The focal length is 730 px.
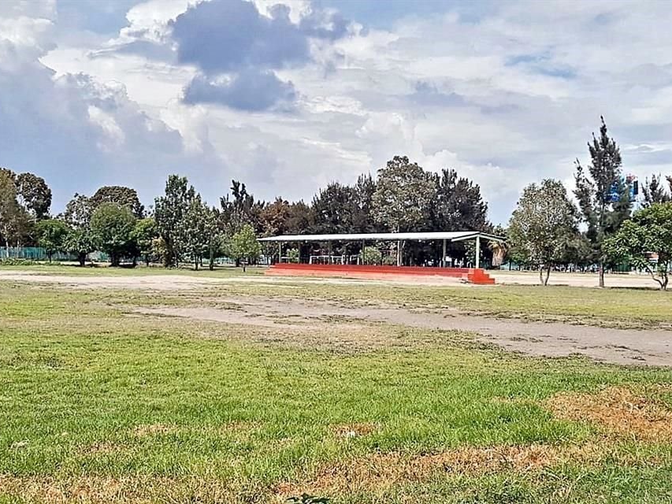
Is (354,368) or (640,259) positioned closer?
(354,368)

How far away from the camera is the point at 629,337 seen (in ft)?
50.9

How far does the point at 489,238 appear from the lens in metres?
53.4

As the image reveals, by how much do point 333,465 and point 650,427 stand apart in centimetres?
315

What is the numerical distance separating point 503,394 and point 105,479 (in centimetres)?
467

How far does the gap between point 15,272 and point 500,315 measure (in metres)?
43.1

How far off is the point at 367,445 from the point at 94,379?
437cm

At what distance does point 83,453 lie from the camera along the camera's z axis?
18.2ft

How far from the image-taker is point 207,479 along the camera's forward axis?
493cm

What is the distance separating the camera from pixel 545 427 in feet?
21.3

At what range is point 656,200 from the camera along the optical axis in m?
75.2

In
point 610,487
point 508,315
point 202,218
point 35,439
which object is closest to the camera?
point 610,487

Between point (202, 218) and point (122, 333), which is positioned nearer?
point (122, 333)

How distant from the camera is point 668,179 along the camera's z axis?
75.3 m

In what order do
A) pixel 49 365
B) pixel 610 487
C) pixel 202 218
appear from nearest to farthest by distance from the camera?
pixel 610 487 < pixel 49 365 < pixel 202 218

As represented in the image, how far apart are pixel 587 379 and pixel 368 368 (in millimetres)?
2870

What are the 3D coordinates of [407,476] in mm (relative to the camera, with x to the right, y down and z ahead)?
(498, 1558, 5067)

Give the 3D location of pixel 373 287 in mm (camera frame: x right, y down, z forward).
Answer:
(2031, 1885, 39177)

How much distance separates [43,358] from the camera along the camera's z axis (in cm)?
1038

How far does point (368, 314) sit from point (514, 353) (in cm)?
856

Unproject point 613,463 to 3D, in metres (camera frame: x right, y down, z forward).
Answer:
(2.06, 1.57, 5.43)

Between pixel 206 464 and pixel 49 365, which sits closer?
pixel 206 464

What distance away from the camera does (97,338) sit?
13.1m
